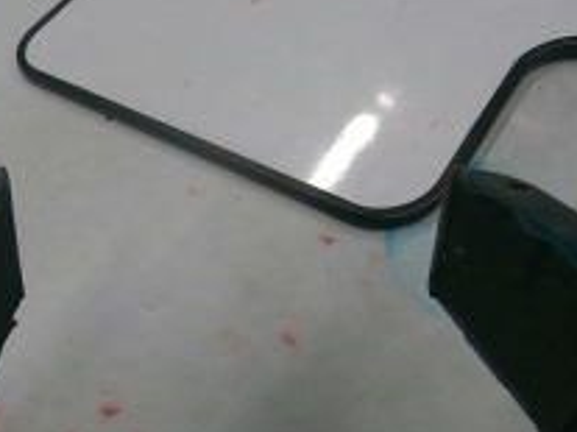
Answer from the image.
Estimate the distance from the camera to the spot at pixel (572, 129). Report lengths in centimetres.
17.3cm

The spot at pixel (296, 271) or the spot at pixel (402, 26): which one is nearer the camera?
the spot at pixel (296, 271)

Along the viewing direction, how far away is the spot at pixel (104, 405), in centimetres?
13.7cm

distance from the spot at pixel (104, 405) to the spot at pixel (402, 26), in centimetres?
14.3cm

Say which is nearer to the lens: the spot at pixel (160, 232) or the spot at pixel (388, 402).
the spot at pixel (388, 402)

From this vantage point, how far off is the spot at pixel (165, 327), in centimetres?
14.8cm

